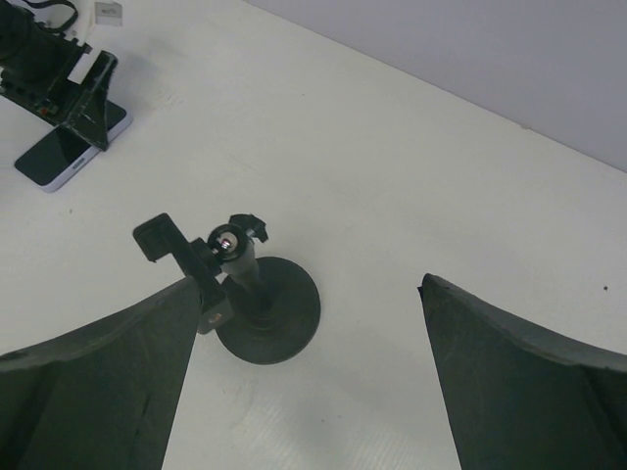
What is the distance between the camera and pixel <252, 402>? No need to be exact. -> 37 centimeters
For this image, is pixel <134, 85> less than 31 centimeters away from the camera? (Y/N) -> N
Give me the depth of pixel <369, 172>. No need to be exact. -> 47 centimeters
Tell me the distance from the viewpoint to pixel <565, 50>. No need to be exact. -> 41 centimeters
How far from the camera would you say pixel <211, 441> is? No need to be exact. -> 35 centimeters
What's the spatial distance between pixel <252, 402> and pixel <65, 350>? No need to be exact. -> 32 centimeters
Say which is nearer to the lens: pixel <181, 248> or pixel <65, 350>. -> pixel <65, 350>
